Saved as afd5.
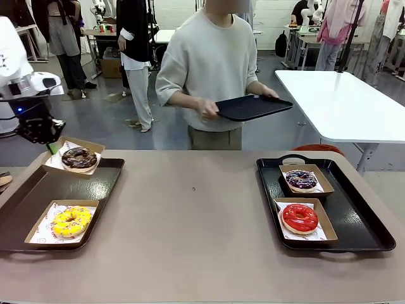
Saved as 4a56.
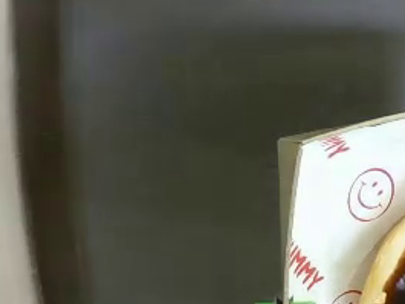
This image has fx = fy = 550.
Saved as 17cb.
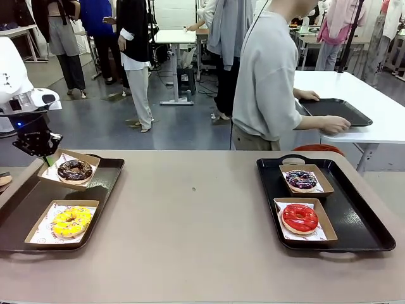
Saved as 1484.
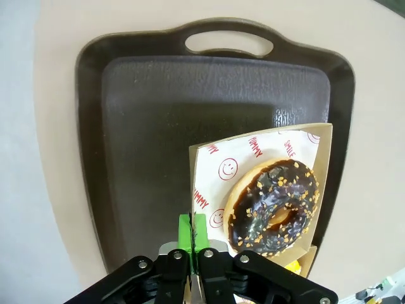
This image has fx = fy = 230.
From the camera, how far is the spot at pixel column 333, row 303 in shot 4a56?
149 mm
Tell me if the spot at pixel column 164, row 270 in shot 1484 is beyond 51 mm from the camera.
Yes
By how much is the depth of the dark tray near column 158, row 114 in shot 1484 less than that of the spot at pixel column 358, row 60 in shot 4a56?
48 mm
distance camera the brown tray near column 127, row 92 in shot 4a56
283 mm
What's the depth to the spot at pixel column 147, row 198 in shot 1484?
248 mm
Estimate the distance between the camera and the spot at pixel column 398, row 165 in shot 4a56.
141 mm
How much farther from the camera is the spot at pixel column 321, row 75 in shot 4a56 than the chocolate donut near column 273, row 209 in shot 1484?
120 mm
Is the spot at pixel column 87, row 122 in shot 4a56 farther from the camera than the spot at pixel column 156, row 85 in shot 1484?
Yes
